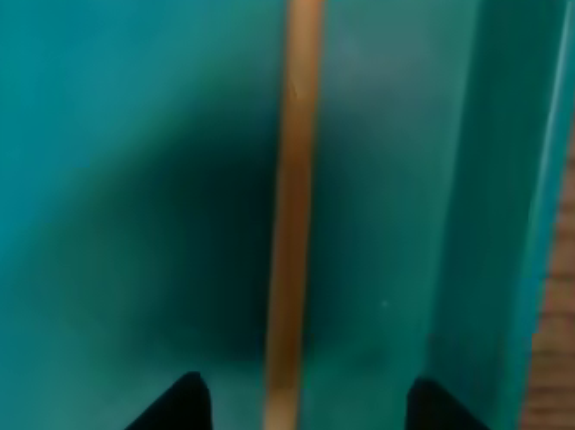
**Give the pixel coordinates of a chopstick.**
(297, 151)

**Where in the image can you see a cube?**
Not in view

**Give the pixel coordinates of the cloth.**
Not found

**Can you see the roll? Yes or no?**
No

